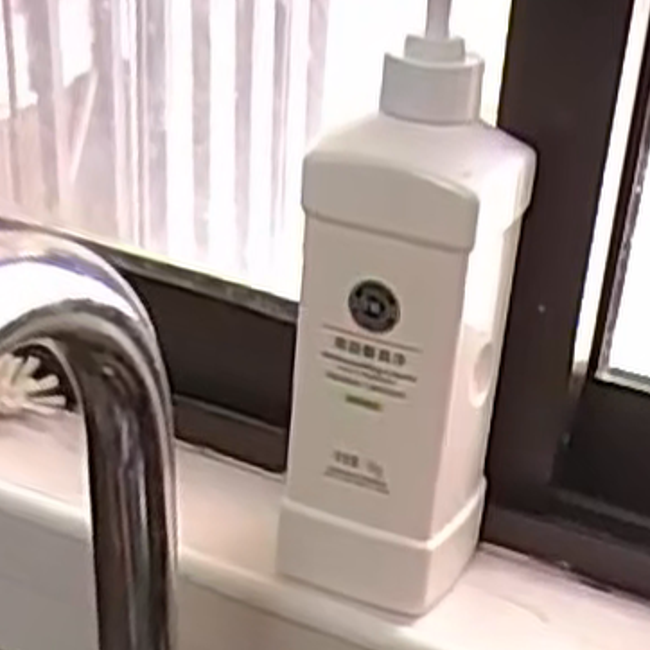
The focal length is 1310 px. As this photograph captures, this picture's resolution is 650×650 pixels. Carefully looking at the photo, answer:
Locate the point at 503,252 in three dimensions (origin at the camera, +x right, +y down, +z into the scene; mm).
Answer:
(75, -30, 549)

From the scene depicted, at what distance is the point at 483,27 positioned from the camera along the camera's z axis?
753 millimetres

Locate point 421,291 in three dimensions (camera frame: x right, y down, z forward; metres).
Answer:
(0.038, -0.013, 0.516)

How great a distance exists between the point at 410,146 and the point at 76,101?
1.421 meters

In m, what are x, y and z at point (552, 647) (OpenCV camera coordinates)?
(0.099, 0.140, 0.557)

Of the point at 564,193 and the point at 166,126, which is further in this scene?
the point at 166,126

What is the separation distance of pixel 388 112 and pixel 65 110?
135.5 cm

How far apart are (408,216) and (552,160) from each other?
7.7cm

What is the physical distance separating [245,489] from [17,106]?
1.206m

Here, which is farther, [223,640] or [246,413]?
[246,413]

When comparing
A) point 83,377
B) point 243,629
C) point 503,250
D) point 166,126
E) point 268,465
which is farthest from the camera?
point 166,126

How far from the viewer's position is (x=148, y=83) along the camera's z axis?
86.84 inches

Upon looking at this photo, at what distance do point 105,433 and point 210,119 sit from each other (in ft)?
5.959

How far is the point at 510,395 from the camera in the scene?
24.38 inches

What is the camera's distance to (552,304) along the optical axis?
1.935 ft

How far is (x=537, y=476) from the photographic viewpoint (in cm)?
64.1

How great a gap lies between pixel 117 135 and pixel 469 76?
5.480 feet

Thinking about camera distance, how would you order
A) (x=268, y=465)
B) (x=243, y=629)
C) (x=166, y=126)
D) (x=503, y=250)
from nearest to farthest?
(x=503, y=250)
(x=243, y=629)
(x=268, y=465)
(x=166, y=126)

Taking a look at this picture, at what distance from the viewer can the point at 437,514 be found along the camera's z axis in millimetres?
558

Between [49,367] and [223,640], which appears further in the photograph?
[49,367]

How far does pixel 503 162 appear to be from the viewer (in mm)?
523

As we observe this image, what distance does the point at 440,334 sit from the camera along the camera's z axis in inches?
20.51

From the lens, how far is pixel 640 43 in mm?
560
